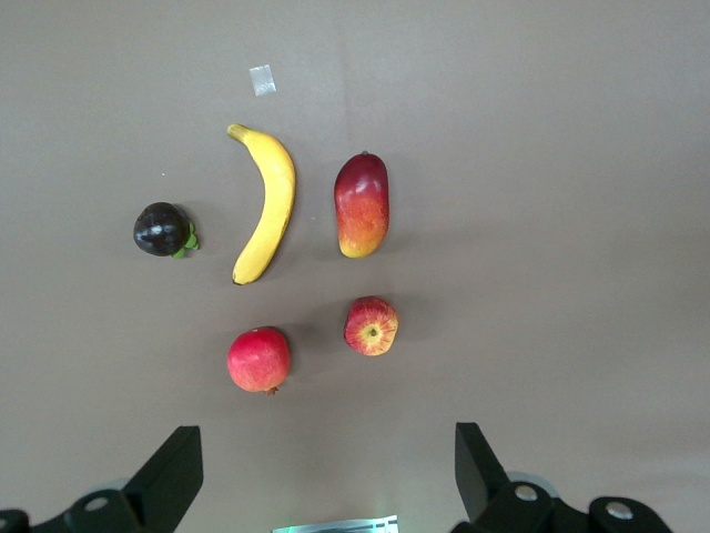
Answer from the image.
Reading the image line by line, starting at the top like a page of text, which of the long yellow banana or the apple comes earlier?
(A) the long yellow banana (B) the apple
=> (A) the long yellow banana
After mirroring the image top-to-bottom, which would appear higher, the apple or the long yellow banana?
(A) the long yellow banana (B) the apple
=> (B) the apple
